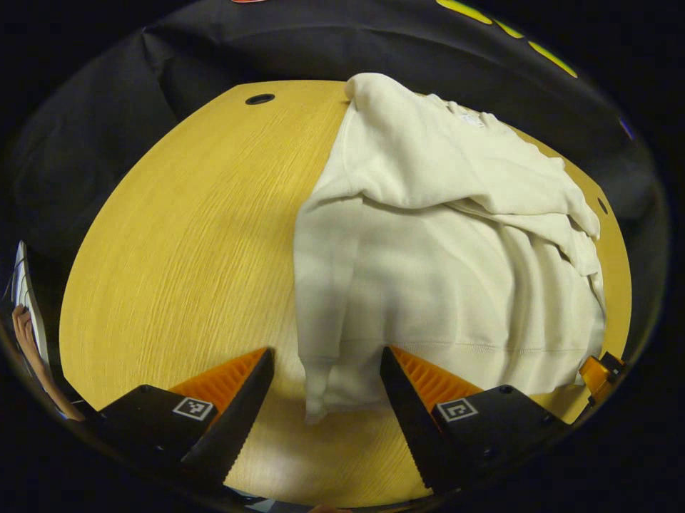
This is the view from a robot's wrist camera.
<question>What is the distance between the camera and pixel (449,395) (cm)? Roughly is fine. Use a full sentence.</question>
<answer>From where the picture was taken, pixel (449,395) is about 8 centimetres away.</answer>
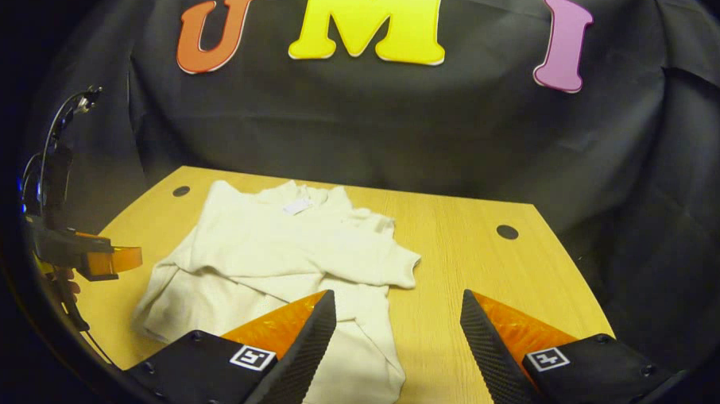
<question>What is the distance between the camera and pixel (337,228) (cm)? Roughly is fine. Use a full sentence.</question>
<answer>From where the picture was taken, pixel (337,228) is about 48 centimetres away.</answer>
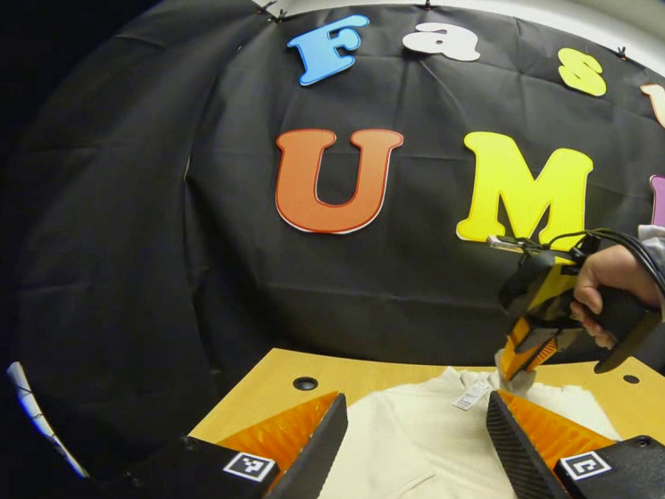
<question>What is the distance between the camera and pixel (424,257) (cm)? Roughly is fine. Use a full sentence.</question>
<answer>From where the picture was taken, pixel (424,257) is about 61 centimetres away.</answer>
